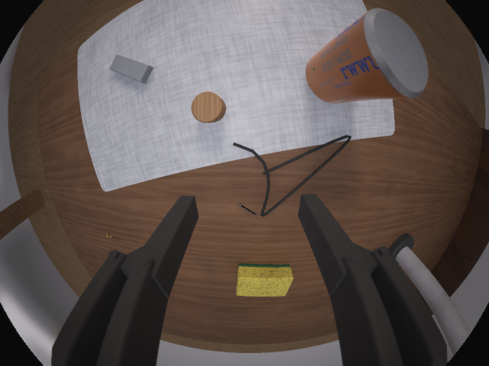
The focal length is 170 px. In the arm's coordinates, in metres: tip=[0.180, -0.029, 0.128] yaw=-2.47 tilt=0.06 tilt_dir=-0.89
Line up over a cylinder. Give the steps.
Cylinder: pixel (208, 107)
Spot straight below the gripper: (247, 162)
Error right in the image ≈ -0.037 m
Error up in the image ≈ 0.065 m
Image right, in the arm's axes = (cos(yaw), sin(yaw)) = (cos(-2.47), sin(-2.47)) = (-0.783, -0.622)
Image up, in the arm's axes = (-sin(yaw), cos(yaw)) = (0.622, -0.783)
Move = error right × image right + error up × image up = -0.037 × (-0.783, -0.622) + 0.065 × (0.622, -0.783) = (0.069, -0.028) m
Goal = tip + move = (0.180, -0.029) + (0.069, -0.028) = (0.249, -0.057) m
Distance to move = √(0.069² + (-0.028)²) = 0.074 m
Lined up already (within 0.02 m)? 0.074 ≥ 0.02, so no
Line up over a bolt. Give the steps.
Bolt: pixel (247, 209)
Spot straight below the gripper: (247, 162)
Error right in the image ≈ -0.002 m
Error up in the image ≈ -0.060 m
Image right, in the arm's axes = (cos(yaw), sin(yaw)) = (cos(-2.47), sin(-2.47)) = (-0.783, -0.622)
Image up, in the arm's axes = (-sin(yaw), cos(yaw)) = (0.622, -0.783)
Move = error right × image right + error up × image up = -0.002 × (-0.783, -0.622) + (-0.060) × (0.622, -0.783) = (-0.036, 0.048) m
Goal = tip + move = (0.180, -0.029) + (-0.036, 0.048) = (0.144, 0.019) m
Distance to move = √((-0.036)² + 0.048²) = 0.060 m
Lined up already (within 0.02 m)? 0.060 ≥ 0.02, so no
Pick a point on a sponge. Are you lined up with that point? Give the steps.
Sponge: pixel (263, 280)
Spot straight below the gripper: (247, 162)
Error right in the image ≈ 0.023 m
Error up in the image ≈ -0.175 m
Image right, in the arm's axes = (cos(yaw), sin(yaw)) = (cos(-2.47), sin(-2.47)) = (-0.783, -0.622)
Image up, in the arm's axes = (-sin(yaw), cos(yaw)) = (0.622, -0.783)
Move = error right × image right + error up × image up = 0.023 × (-0.783, -0.622) + (-0.175) × (0.622, -0.783) = (-0.127, 0.123) m
Goal = tip + move = (0.180, -0.029) + (-0.127, 0.123) = (0.053, 0.094) m
Distance to move = √((-0.127)² + 0.123²) = 0.177 m
Lined up (within 0.02 m)? 0.177 ≥ 0.02, so no
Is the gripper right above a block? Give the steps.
Block: pixel (131, 69)
Spot straight below the gripper: (247, 162)
Error right in the image ≈ -0.140 m
Error up in the image ≈ 0.134 m
Image right, in the arm's axes = (cos(yaw), sin(yaw)) = (cos(-2.47), sin(-2.47)) = (-0.783, -0.622)
Image up, in the arm's axes = (-sin(yaw), cos(yaw)) = (0.622, -0.783)
Move = error right × image right + error up × image up = -0.140 × (-0.783, -0.622) + 0.134 × (0.622, -0.783) = (0.193, -0.018) m
Goal = tip + move = (0.180, -0.029) + (0.193, -0.018) = (0.373, -0.047) m
Distance to move = √(0.193² + (-0.018)²) = 0.194 m
Lined up (within 0.02 m)? 0.194 ≥ 0.02, so no
